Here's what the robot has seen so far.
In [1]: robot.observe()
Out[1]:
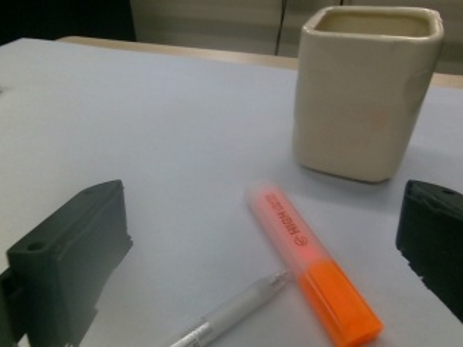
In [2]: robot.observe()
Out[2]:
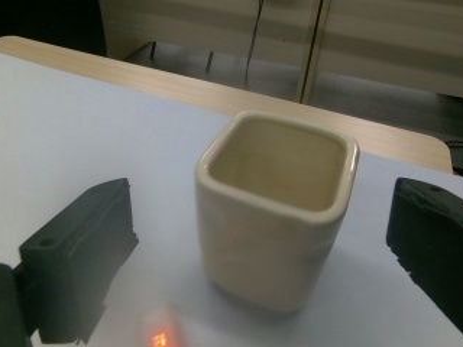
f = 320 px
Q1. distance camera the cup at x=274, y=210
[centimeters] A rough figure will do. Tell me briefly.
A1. Approximately 15 centimetres.

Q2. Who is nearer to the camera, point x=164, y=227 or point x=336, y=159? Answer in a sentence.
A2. That would be point x=336, y=159.

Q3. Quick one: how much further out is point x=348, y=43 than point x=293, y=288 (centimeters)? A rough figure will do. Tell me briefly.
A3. Close to 114 centimetres.

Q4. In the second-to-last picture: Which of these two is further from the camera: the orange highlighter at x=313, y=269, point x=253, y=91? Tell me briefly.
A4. Point x=253, y=91, I'd say.

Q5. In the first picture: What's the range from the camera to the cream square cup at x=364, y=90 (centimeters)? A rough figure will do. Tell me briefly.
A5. Approximately 19 centimetres.

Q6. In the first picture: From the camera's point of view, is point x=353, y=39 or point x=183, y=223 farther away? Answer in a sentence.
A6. The farther one is point x=183, y=223.

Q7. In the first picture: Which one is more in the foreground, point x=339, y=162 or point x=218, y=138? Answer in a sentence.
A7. It's point x=339, y=162.

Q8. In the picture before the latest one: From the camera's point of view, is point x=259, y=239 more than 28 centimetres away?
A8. no

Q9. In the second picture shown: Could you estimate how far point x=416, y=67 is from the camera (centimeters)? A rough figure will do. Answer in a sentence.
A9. That's 130 centimetres.

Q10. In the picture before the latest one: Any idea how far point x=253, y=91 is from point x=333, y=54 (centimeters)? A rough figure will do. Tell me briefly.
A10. Close to 20 centimetres.

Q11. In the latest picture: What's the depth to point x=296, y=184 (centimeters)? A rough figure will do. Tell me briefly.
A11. Roughly 23 centimetres.

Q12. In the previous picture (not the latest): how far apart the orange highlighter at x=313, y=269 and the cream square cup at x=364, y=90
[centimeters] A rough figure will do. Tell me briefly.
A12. 11 centimetres

